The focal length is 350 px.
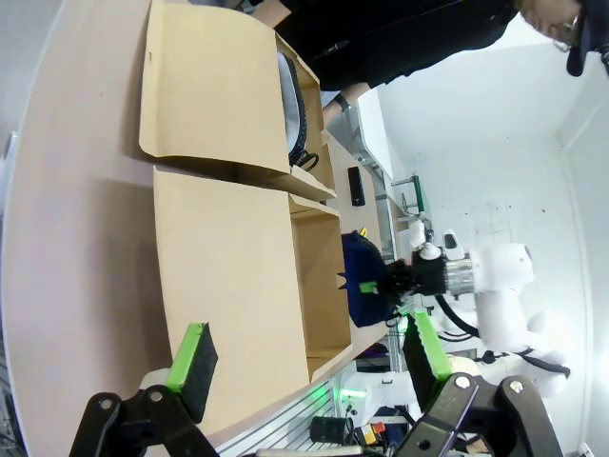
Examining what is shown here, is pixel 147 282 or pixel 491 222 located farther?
pixel 491 222

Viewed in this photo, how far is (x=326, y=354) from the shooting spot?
21.82 inches

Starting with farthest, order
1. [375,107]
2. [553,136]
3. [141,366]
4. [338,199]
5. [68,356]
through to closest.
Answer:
[553,136] → [375,107] → [338,199] → [141,366] → [68,356]

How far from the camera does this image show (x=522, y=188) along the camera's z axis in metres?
3.312

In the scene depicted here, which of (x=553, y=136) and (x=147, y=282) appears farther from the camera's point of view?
(x=553, y=136)

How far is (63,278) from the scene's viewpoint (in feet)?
0.755

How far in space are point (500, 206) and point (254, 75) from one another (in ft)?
12.251

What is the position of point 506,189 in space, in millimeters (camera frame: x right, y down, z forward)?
(2263, -488, 3387)

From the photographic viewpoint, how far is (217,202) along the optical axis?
32.3 centimetres

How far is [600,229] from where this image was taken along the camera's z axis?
2.600m

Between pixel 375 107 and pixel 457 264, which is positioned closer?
pixel 457 264

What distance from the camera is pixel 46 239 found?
221mm

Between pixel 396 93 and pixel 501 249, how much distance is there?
100.58 inches

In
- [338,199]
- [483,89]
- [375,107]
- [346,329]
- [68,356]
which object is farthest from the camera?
[483,89]

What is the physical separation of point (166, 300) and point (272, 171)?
25.9 cm

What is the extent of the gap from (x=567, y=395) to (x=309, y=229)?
3946 millimetres

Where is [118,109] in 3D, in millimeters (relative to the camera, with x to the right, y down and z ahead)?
(-190, -126, 301)

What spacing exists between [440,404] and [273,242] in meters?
0.315

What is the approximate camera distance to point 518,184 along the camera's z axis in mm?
3339

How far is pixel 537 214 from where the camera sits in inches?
126.30

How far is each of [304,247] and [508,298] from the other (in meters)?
0.420

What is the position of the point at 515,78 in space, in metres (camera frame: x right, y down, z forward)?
(1.885, -1.385, 2.461)

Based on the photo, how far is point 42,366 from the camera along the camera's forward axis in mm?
195
